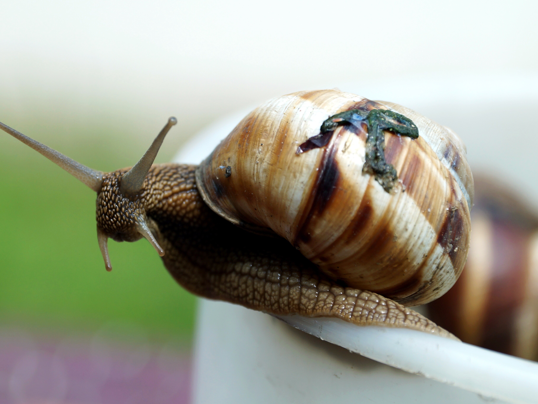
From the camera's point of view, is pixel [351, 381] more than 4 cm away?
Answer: Yep.
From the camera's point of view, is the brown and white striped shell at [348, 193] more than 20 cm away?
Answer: Nope.
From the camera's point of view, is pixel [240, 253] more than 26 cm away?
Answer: Nope.
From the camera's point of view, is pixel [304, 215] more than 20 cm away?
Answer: Nope.
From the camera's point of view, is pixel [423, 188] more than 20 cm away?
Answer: Nope.
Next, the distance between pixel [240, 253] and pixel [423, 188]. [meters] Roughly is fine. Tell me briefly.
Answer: The real-world distance between pixel [240, 253] and pixel [423, 188] is approximately 0.03 m.
